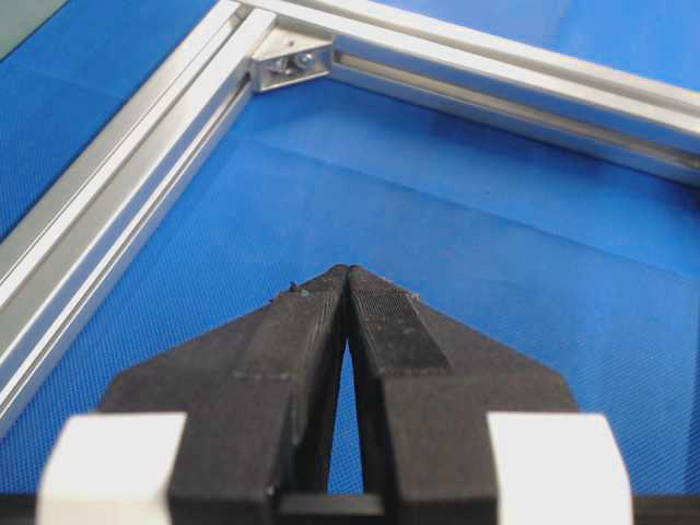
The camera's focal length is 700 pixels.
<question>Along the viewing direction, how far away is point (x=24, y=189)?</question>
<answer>approximately 279 millimetres</answer>
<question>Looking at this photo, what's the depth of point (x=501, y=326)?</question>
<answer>approximately 252 millimetres</answer>
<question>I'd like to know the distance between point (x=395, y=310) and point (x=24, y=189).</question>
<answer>approximately 218 millimetres</answer>
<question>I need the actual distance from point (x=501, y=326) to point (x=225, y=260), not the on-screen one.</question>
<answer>approximately 105 millimetres</answer>
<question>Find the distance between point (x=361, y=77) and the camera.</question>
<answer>approximately 318 millimetres</answer>
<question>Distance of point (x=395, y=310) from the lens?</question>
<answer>approximately 112 millimetres</answer>
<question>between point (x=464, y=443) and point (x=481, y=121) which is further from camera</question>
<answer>point (x=481, y=121)</answer>
